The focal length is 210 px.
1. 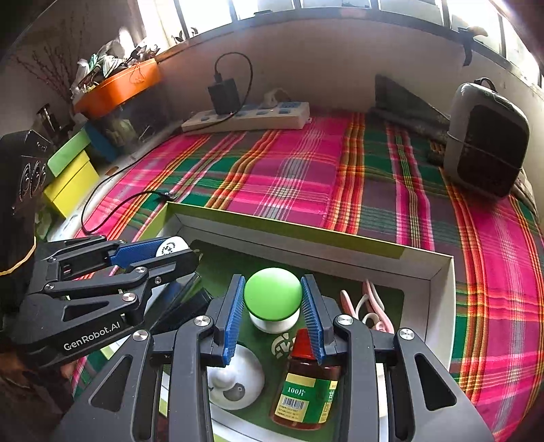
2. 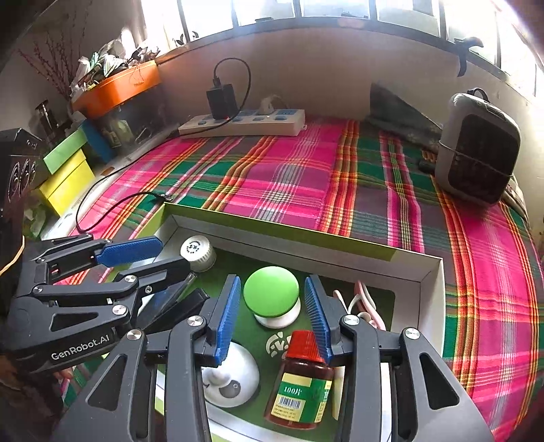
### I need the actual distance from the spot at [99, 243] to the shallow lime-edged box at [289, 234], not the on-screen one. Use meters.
Somewhere around 0.149 metres.

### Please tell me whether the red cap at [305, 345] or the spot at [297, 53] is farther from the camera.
The spot at [297, 53] is further away.

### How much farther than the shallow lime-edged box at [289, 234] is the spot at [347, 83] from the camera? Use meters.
The spot at [347, 83] is farther by 0.153 metres.

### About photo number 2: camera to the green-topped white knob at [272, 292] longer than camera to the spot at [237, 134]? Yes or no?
no

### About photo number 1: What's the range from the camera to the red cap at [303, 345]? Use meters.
Roughly 0.096 metres.

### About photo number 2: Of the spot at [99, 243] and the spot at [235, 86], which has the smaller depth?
The spot at [99, 243], I think.

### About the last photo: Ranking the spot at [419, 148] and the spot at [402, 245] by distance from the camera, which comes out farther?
The spot at [419, 148] is farther.

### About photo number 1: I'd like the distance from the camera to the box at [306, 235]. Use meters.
Its depth is about 0.140 metres.

